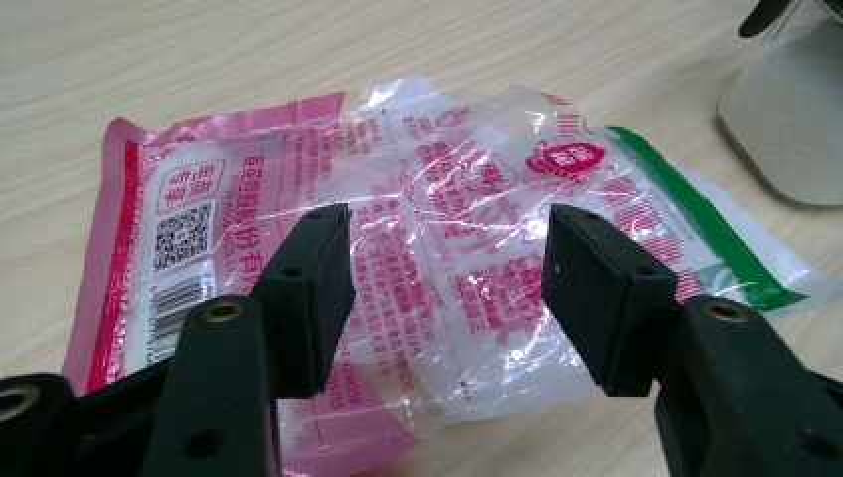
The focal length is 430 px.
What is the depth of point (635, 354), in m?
0.076
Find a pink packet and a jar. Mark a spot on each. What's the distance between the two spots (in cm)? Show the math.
Pink packet: pixel (398, 247), depth: about 13.7 cm
Jar: pixel (796, 110), depth: about 17.1 cm
Gap in the image plane: about 16.6 cm
Depth gap = 17.1 - 13.7 = 3.4 cm
Distance = sqrt(gap in the image plane^2 + depth gap^2) = sqrt(16.6^2 + 3.4^2) = 16.9 cm
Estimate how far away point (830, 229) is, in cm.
18.1
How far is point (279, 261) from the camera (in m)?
0.077
